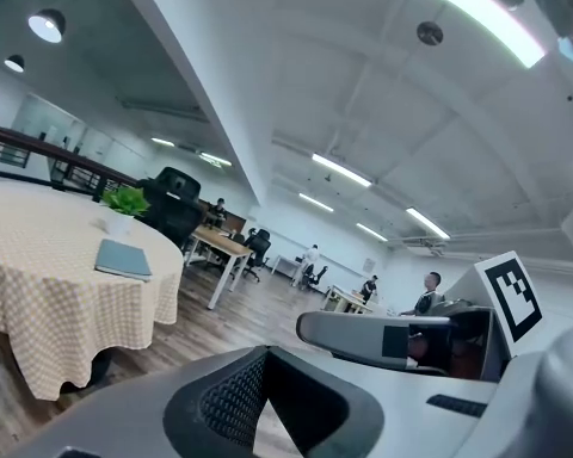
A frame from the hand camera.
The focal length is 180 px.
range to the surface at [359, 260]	20 ft
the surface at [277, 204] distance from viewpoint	20 ft
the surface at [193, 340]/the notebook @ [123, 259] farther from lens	The surface at [193, 340]
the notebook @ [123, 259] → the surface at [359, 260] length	21 ft
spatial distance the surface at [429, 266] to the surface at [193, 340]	21 ft
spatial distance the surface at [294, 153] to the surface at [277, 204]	6 ft
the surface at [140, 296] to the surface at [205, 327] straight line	5 ft
